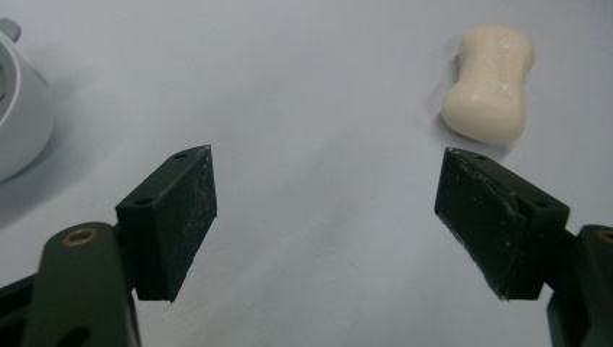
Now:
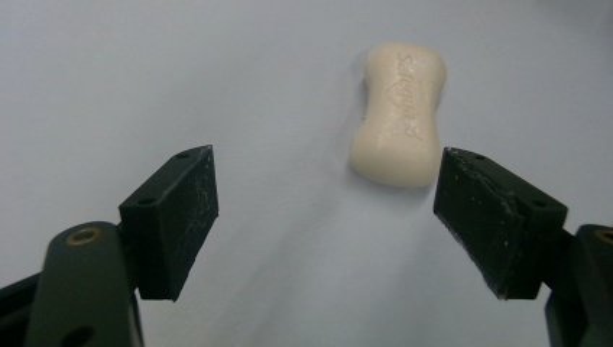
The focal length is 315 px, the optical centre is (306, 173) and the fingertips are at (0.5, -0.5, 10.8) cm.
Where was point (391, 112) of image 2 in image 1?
[486, 75]
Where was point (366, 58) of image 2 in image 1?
[462, 37]
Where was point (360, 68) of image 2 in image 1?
[454, 47]
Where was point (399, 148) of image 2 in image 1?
[492, 103]
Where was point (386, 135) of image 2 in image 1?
[481, 90]
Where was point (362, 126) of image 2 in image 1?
[456, 86]
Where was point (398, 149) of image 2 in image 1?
[490, 104]
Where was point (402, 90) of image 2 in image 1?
[498, 60]
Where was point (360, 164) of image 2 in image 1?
[451, 115]
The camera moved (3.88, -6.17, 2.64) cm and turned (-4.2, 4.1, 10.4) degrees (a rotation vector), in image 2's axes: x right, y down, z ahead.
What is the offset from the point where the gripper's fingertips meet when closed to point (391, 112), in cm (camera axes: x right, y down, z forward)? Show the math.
In image 1: (486, 75)
Lens distortion: small
With the camera's turn undone = (486, 75) rotated by (4.2, -4.1, -10.4) degrees = (440, 24)
Disparity in y = 24 - 112 = -88 px
Pixels from centre = 24 - 173 = -149 px
Depth = (focal length * move down - pixels from centre * move ahead) / disparity = (315 * (-6.17) - (-149) * 2.64) / (-88) = (-1943.55 - (-393.36)) / (-88) = -1550.19 / (-88) = 17.6 cm
Right of the camera = (x - centre x) * depth / focal length = (391 - 306) * 17.6 / 315 = 4.7 cm
Down from the camera = (y - centre y) * depth / focal length = (112 - 173) * 17.6 / 315 = -3.4 cm
Offset = (right, down, depth) - fingertips = (4.7, -3.4, 17.6) - (0.5, -0.5, 10.8) = (4.2, -2.9, 6.8) cm
Between the fingers? no
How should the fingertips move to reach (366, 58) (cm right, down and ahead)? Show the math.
In image 1: (462, 37)
Lens distortion: small
With the camera's turn undone = (462, 37) rotated by (4.2, -4.1, -10.4) degrees = (411, -11)
Disparity in y = -11 - 58 = -69 px
Pixels from centre = -11 - 173 = -184 px
Depth = (focal length * move down - pixels from centre * move ahead) / disparity = (315 * (-6.17) - (-184) * 2.64) / (-69) = (-1943.55 - (-485.76)) / (-69) = -1457.79 / (-69) = 21.1 cm
Right of the camera = (x - centre x) * depth / focal length = (366 - 306) * 21.1 / 315 = 4.0 cm
Down from the camera = (y - centre y) * depth / focal length = (58 - 173) * 21.1 / 315 = -7.7 cm
Offset = (right, down, depth) - fingertips = (4.0, -7.7, 21.1) - (0.5, -0.5, 10.8) = (3.5, -7.2, 10.3) cm
Between the fingers? no
